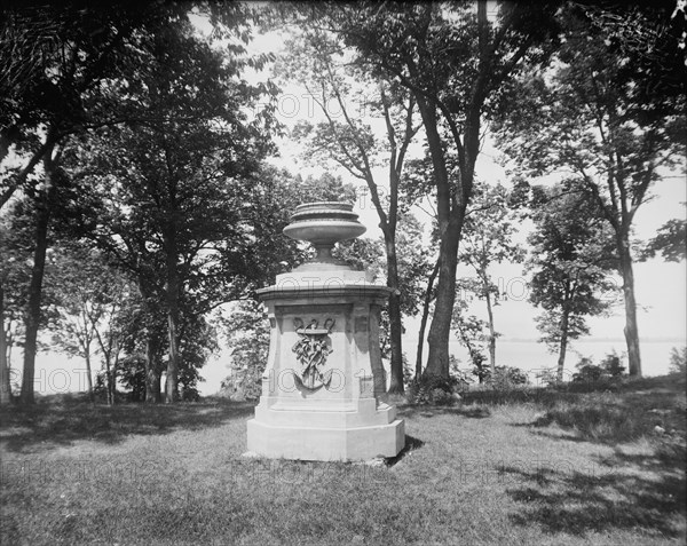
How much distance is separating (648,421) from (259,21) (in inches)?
361

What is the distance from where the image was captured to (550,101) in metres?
15.1

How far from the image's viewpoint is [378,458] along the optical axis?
18.4ft

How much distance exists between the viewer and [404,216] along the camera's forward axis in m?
23.0

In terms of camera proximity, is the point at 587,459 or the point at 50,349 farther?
the point at 50,349

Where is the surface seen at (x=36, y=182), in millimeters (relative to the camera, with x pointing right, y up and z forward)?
(-7573, 2228, 10359)

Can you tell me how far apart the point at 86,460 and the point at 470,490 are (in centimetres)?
507

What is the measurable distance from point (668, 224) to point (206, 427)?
50.0 feet

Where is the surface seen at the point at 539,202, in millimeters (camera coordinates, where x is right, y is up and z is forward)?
(8390, 3033, 17969)

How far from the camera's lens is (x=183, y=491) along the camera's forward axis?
14.9ft

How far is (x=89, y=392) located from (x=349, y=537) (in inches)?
974

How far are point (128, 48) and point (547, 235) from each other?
21.7m

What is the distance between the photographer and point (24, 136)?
23.9 feet

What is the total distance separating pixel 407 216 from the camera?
912 inches

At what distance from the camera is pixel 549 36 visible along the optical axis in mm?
9914

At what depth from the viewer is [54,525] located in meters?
3.78

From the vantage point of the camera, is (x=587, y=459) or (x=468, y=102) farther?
(x=468, y=102)

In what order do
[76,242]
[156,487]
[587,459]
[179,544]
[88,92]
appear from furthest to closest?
[76,242]
[88,92]
[587,459]
[156,487]
[179,544]

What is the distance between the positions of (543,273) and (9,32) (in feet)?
78.2

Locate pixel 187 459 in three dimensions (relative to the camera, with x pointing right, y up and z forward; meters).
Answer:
(-2.17, -2.60, 5.85)

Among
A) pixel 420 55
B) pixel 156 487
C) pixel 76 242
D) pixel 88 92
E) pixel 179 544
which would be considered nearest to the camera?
pixel 179 544

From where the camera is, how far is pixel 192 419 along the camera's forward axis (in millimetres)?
9250

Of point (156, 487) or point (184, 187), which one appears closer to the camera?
point (156, 487)
